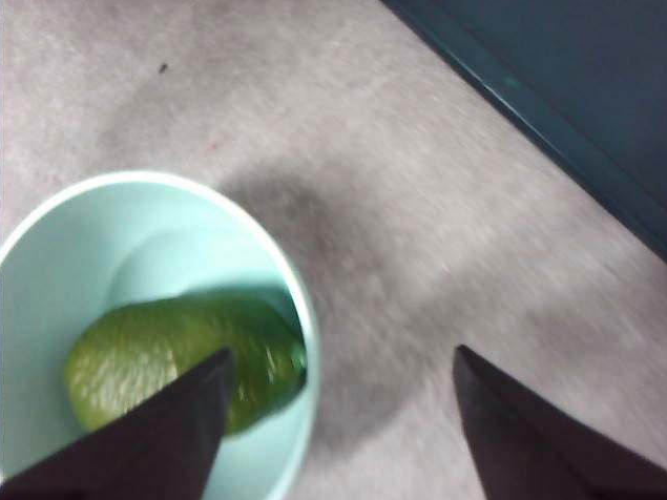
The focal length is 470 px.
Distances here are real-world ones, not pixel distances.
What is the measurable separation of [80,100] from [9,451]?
149 mm

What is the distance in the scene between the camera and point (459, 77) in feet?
0.595

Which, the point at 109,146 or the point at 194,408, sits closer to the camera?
the point at 194,408

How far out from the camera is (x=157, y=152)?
210 millimetres

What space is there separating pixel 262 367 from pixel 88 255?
8.0 cm

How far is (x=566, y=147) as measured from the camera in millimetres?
167

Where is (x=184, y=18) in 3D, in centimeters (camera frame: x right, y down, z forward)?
(-6.5, -10.1, 20.9)

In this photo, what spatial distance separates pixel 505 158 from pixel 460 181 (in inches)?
0.72

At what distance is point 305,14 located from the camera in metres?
0.197

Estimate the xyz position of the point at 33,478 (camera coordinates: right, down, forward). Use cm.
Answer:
(-4.4, 3.4, 7.0)

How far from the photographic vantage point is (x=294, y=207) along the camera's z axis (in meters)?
0.195

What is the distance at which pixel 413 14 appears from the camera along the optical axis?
0.598 ft

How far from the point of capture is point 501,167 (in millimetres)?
177

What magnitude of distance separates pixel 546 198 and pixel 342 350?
9.6cm

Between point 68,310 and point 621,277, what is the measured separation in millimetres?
203

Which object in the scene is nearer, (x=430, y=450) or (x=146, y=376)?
(x=146, y=376)

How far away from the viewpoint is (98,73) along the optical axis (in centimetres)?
21.8

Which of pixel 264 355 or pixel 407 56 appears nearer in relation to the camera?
pixel 264 355

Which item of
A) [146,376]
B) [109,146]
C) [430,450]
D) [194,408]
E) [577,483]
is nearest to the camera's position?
[577,483]

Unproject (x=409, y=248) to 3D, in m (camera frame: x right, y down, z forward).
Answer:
(0.029, -0.001, 0.184)

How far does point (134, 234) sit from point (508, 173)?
0.143 metres

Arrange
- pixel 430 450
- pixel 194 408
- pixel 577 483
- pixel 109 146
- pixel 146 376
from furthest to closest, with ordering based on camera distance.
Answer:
pixel 109 146 → pixel 430 450 → pixel 146 376 → pixel 194 408 → pixel 577 483

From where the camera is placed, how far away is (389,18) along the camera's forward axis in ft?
0.619
